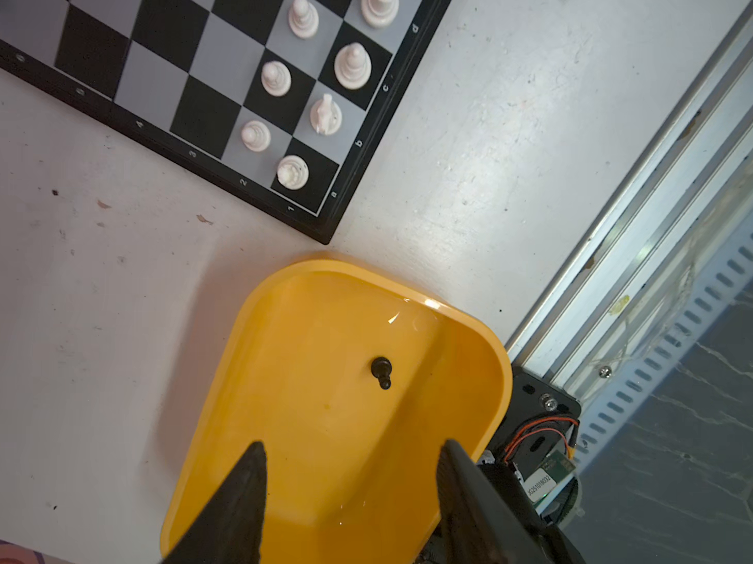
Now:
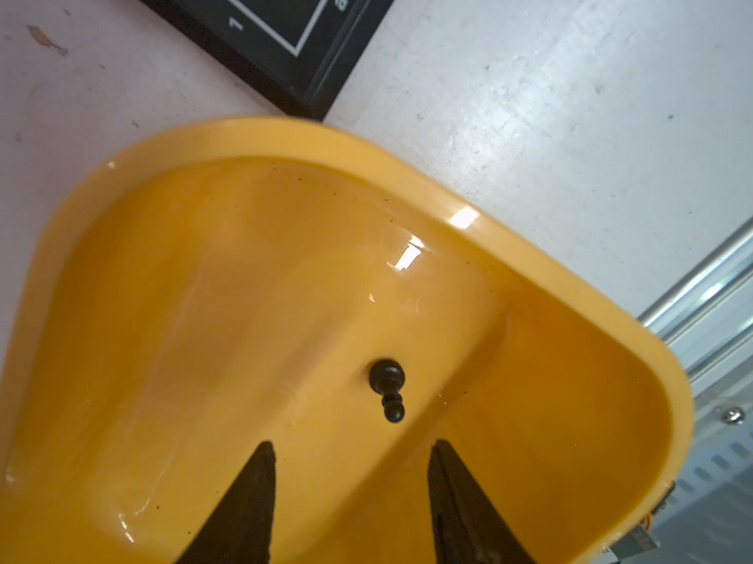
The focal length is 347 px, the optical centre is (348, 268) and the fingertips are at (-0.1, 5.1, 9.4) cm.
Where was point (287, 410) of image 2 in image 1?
[326, 396]
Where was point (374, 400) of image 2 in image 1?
[375, 380]
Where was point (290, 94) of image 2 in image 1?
[315, 231]
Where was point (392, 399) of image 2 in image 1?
[383, 376]
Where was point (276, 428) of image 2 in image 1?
[321, 409]
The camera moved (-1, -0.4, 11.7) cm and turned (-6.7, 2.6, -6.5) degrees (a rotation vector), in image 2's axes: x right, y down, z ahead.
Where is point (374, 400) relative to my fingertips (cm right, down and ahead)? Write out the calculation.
Same point in image 1: (375, 380)
Lens distortion: small
Without the rotation = (375, 380) rotated by (6.7, -2.6, 6.5) degrees = (348, 338)
Parallax in y = 338 - 400 = -62 px
Pixels from centre = 338 - 268 = 70 px
Depth = (focal length · move down - pixels from centre · move ahead) / parallax = (347 · (-0.4) - 70 · 11.7) / (-62) = (-138.8 - 819) / (-62) = -957.8 / (-62) = 15.4 cm
Right of the camera ≈ 1.2 cm
Down from the camera ≈ 5.5 cm
From the fingertips = (right, down, depth) - fingertips = (1.2, 5.5, 15.4) - (-0.1, 5.1, 9.4) = (1.3, 0.4, 6.0) cm
Is that point where the fingertips would close? no
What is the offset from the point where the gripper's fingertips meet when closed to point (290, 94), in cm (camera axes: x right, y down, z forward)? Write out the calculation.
Same point in image 1: (315, 231)
Lens distortion: small
Without the rotation = (315, 231) rotated by (6.7, -2.6, 6.5) degrees = (305, 184)
Parallax in y = 184 - 94 = 90 px
Pixels from centre = 184 - 268 = -84 px
Depth = (focal length · move down - pixels from centre · move ahead) / parallax = (347 · (-0.4) - (-84) · 11.7) / 90 = (-138.8 - (-982.8)) / 90 = 844 / 90 = 9.4 cm
Right of the camera ≈ -1.6 cm
Down from the camera ≈ -4.4 cm
From the fingertips = (right, down, depth) - fingertips = (-1.6, -4.4, 9.4) - (-0.1, 5.1, 9.4) = (-1.5, -9.5, 0.0) cm
Is that point where the fingertips would close? no
